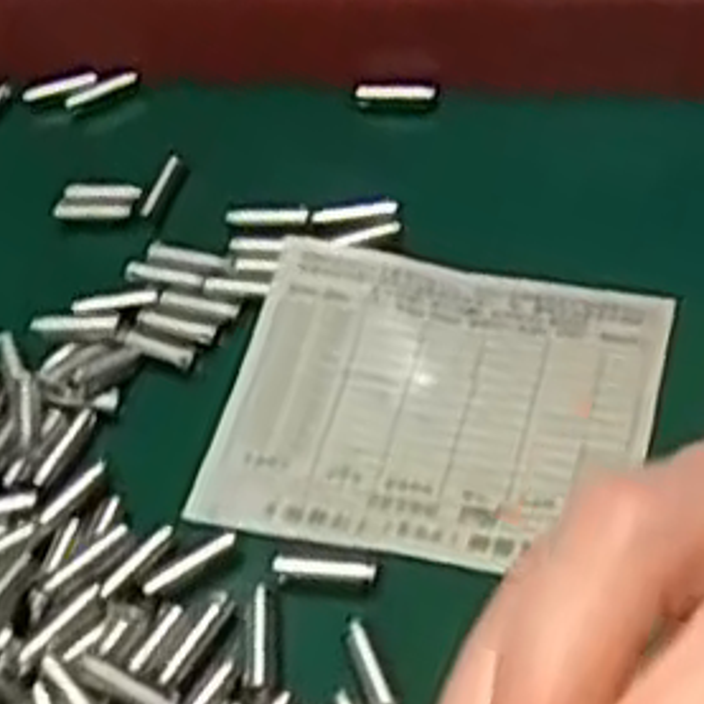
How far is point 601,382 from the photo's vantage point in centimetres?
38.3

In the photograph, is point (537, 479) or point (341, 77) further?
point (341, 77)

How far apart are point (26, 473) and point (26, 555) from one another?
29 mm

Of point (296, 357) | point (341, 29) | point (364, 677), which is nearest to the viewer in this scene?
point (364, 677)

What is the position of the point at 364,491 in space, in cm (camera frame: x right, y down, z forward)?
(0.3, 3.4, 37.4)

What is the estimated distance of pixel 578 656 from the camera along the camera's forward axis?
192mm

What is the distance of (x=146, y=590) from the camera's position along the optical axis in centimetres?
36.3

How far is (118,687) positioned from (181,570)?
3.3cm

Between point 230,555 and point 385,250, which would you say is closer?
point 230,555

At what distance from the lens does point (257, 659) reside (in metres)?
0.34

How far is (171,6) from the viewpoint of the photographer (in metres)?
0.47

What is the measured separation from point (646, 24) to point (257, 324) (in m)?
0.14

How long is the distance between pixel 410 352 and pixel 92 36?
168 mm

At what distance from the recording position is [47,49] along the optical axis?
19.33 inches

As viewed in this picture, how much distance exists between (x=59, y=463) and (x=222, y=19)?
0.16 meters

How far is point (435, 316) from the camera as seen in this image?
0.40 metres

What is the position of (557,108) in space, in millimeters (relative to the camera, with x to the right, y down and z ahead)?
(64, -75, 455)

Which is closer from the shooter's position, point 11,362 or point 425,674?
point 425,674

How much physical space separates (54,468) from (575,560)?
221 mm

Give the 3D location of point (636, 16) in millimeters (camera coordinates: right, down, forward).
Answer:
(82, -97, 424)

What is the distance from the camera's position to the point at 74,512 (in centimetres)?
38.0

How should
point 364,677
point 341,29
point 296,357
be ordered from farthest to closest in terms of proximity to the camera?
point 341,29 > point 296,357 > point 364,677

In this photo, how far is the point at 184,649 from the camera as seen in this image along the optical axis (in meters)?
0.35
